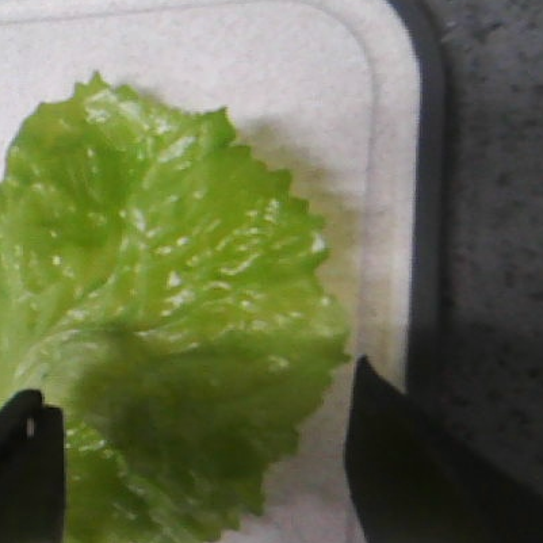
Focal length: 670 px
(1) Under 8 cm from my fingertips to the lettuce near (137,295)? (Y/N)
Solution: Y
